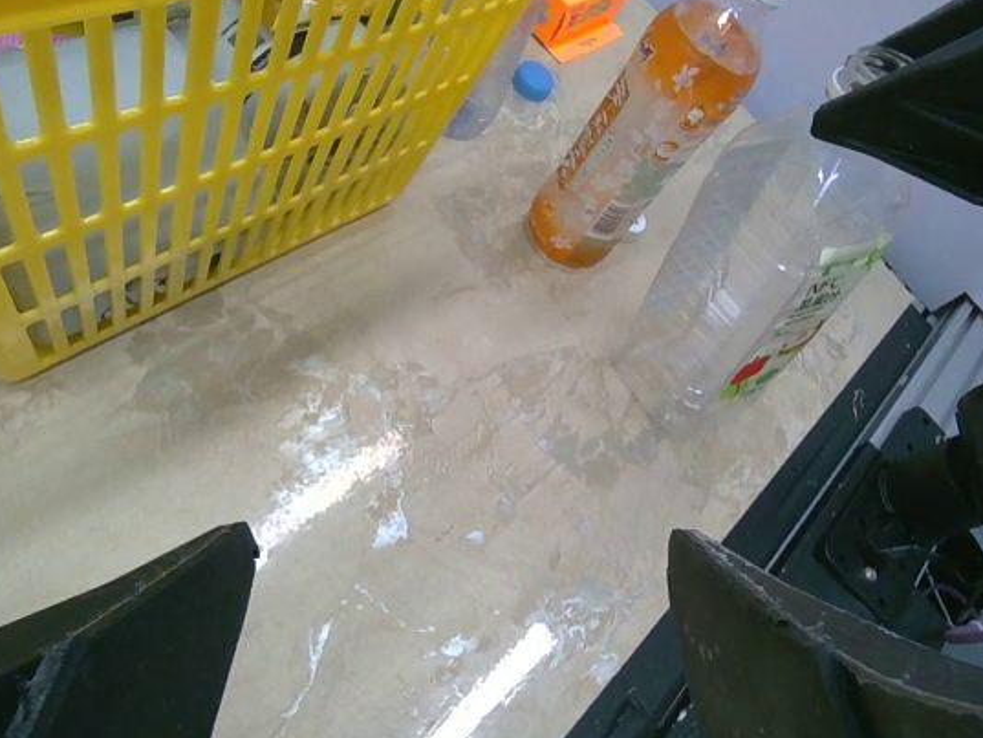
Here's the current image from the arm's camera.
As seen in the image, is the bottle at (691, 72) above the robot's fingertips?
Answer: yes
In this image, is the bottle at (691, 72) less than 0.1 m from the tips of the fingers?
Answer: no
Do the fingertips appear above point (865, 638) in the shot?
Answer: yes
